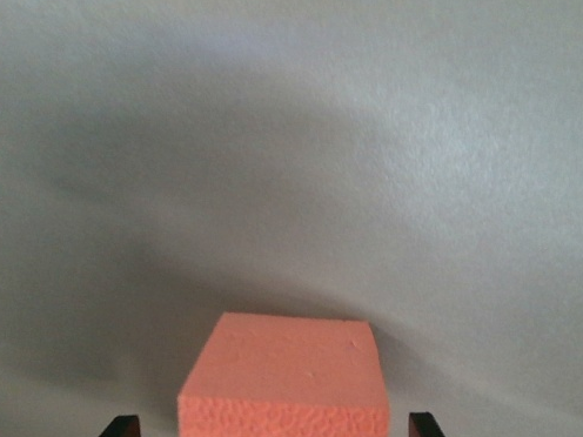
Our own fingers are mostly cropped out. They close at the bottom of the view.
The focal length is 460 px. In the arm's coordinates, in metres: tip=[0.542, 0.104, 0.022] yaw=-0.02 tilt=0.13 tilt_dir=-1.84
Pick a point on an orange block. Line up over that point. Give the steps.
Orange block: at (283, 408)
Going straight down, the gripper lands at: (276, 419)
Error right in the picture ~ 0.006 m
Error up in the picture ~ 0.028 m
Picture right, in the arm's axes = (cos(yaw), sin(yaw)) = (cos(-0.02), sin(-0.02)) = (1.000, -0.020)
Picture up, in the arm's axes = (-sin(yaw), cos(yaw)) = (0.020, 1.000)
Move = error right * picture right + error up * picture up = 0.006 * (1.000, -0.020) + 0.028 * (0.020, 1.000) = (0.007, 0.028) m
New position = tip + move = (0.542, 0.104) + (0.007, 0.028) = (0.549, 0.132) m
Distance to move = sqrt(0.007**2 + 0.028**2) = 0.029 m
Lined up before moving (within 0.02 m)? 0.029 >= 0.02, so no
